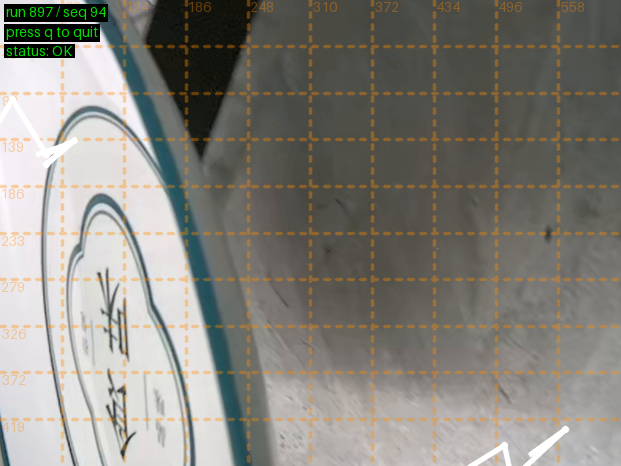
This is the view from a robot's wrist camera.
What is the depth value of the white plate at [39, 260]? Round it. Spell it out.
Nineteen centimetres
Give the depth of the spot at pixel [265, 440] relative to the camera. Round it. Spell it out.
Eight centimetres
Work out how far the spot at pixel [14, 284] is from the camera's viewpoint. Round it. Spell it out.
Twenty centimetres
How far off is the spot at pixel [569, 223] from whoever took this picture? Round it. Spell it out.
Nineteen centimetres
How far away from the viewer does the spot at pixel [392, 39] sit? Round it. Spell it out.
Twenty-three centimetres
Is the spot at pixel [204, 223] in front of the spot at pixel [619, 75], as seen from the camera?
Yep
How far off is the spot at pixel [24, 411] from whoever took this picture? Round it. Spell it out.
Twenty-one centimetres
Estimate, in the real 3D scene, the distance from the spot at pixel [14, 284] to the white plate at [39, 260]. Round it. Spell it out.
Two centimetres
